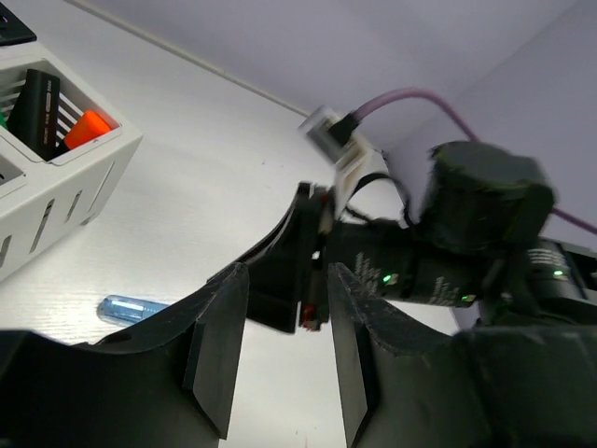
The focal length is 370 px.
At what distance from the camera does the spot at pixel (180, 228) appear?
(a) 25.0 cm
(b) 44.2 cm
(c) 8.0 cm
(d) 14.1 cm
b
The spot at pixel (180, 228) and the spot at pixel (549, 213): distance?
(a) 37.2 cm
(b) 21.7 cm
a
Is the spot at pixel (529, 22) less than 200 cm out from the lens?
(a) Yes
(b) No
a
